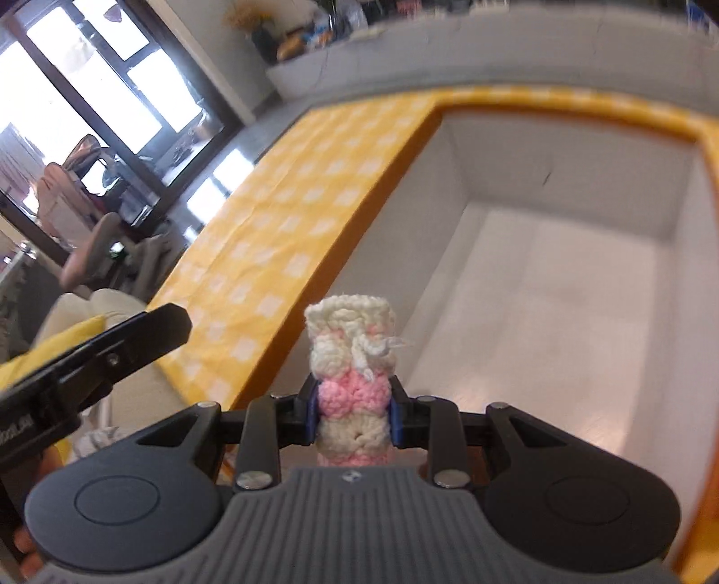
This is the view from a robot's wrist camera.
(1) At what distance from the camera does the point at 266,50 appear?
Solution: It's roughly 178.0 cm from the lens.
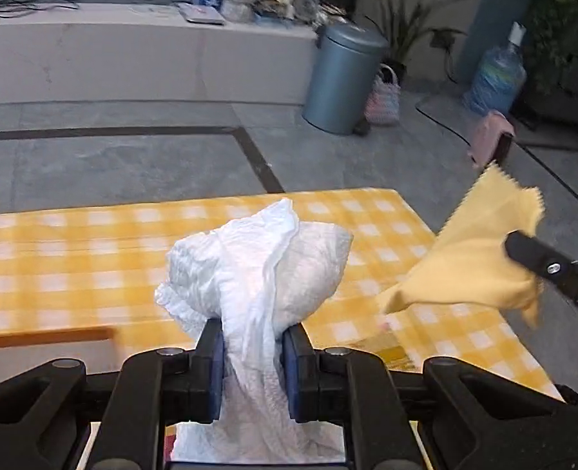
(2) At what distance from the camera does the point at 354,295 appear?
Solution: It's roughly 56.5 cm from the lens.
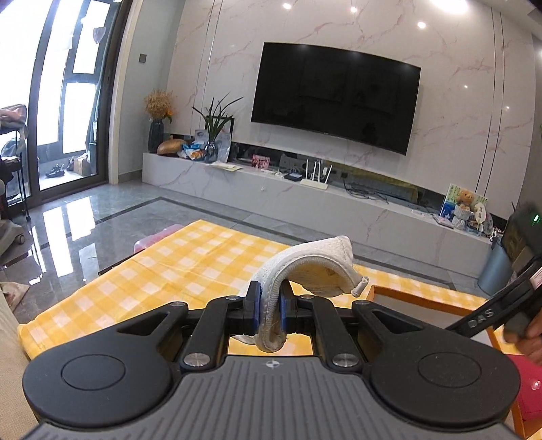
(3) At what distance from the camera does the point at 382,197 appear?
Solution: It's roughly 173.2 cm from the lens.
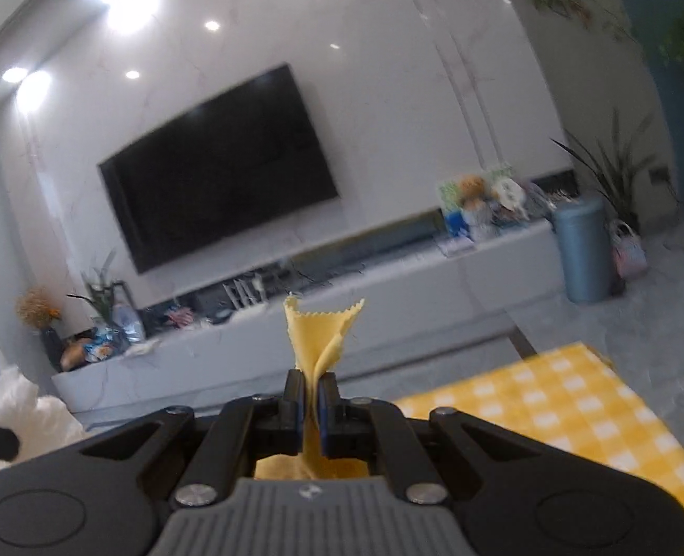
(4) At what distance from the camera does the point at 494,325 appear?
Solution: It's roughly 149.1 cm from the lens.
